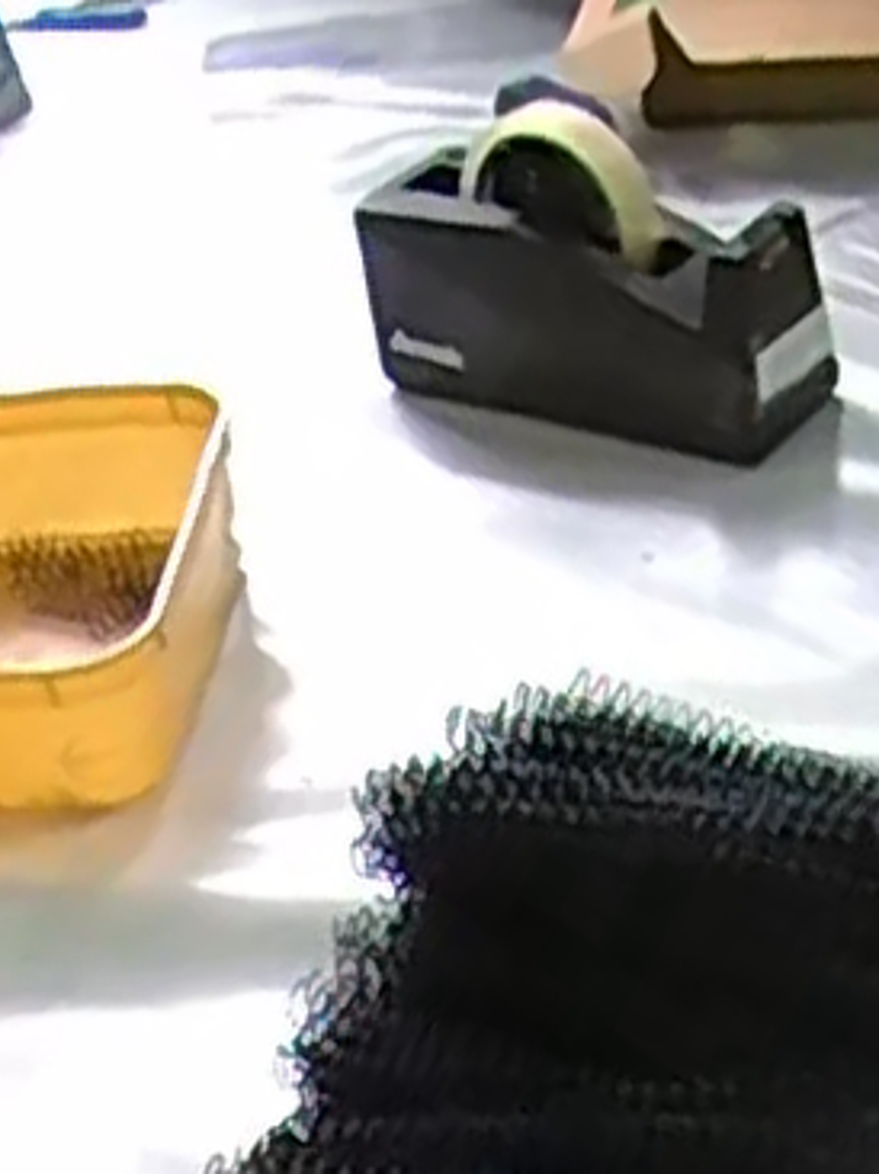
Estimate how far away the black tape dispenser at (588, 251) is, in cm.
87.6
